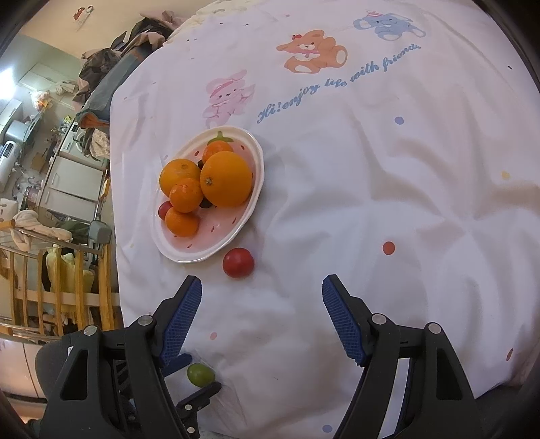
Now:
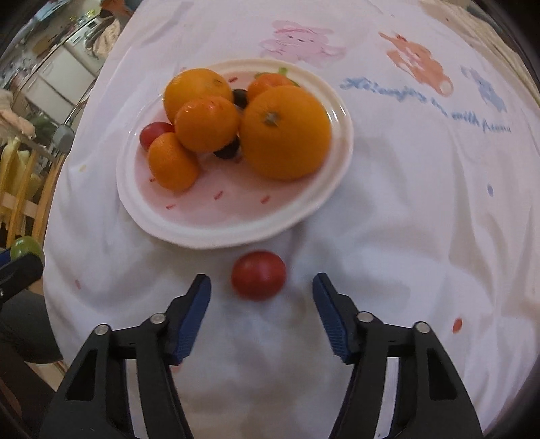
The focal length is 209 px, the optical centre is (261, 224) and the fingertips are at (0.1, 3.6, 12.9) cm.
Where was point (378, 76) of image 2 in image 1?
[280, 94]
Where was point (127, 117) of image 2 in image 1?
[146, 204]
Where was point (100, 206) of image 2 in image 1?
[151, 263]
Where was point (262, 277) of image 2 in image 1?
[237, 262]
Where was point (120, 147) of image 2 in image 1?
[149, 224]
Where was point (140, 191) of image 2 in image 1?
[171, 244]
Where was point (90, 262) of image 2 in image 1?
[155, 297]
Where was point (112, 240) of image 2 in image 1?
[164, 278]
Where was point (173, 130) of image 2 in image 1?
[172, 205]
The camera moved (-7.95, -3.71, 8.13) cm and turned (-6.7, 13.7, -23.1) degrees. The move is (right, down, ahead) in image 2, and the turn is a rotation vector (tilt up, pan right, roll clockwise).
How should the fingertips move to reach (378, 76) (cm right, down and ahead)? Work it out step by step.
Same point in image 1: (280, 94)
Lens distortion: too large to triangulate
Estimated depth ≈ 15.2 cm
Right of the camera ≈ 12.3 cm
Down from the camera ≈ -15.6 cm
Offset = (right, down, depth) - fingertips = (12.3, -15.6, 15.2) - (0.1, 3.6, 12.9) = (12.2, -19.2, 2.3) cm
Between the fingers? no
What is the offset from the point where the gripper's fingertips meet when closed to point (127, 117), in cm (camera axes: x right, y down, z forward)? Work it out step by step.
Same point in image 1: (146, 204)
Lens distortion: too large to triangulate
Estimated depth ≈ 18.3 cm
Right of the camera ≈ -15.8 cm
Down from the camera ≈ -12.6 cm
Offset = (right, down, depth) - fingertips = (-15.8, -12.6, 18.3) - (0.1, 3.6, 12.9) = (-15.9, -16.2, 5.4) cm
Between the fingers? no
